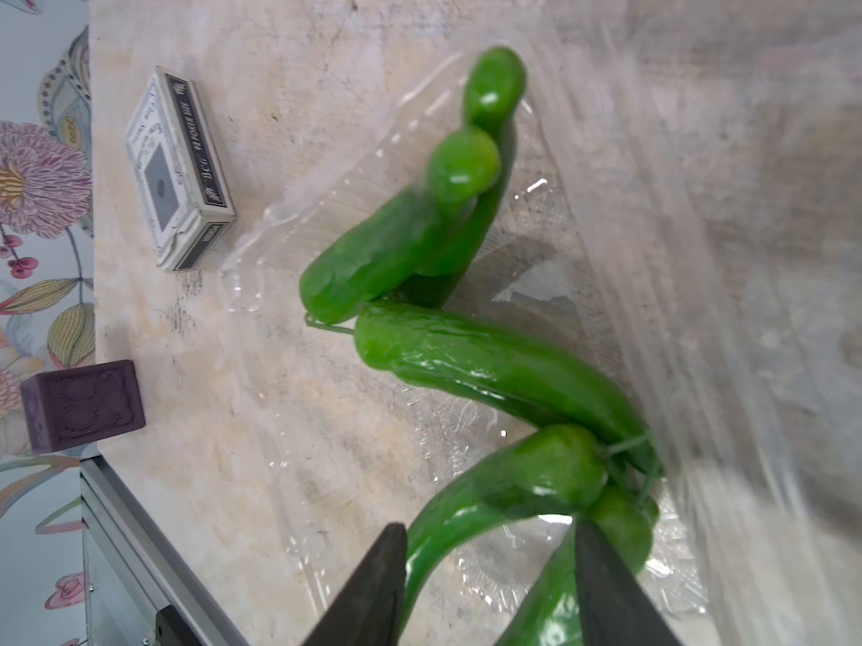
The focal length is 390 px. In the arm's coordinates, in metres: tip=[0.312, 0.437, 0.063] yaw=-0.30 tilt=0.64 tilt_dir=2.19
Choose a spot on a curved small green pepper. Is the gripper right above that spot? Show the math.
Curved small green pepper: at (489, 491)
Spot straight below the gripper: (509, 531)
Error right in the picture ≈ -0.006 m
Error up in the picture ≈ 0.010 m
Picture right, in the arm's axes = (cos(yaw), sin(yaw)) = (cos(-0.30), sin(-0.30)) = (0.955, -0.296)
Picture up, in the arm's axes = (-sin(yaw), cos(yaw)) = (0.296, 0.955)
Move = error right × picture right + error up × picture up = -0.006 × (0.955, -0.296) + 0.010 × (0.296, 0.955) = (-0.003, 0.011) m
Goal = tip + move = (0.312, 0.437) + (-0.003, 0.011) = (0.309, 0.448) m
Distance to move = √((-0.003)² + 0.011²) = 0.011 m
Lined up (within 0.02 m)? 0.011 < 0.02, so yes
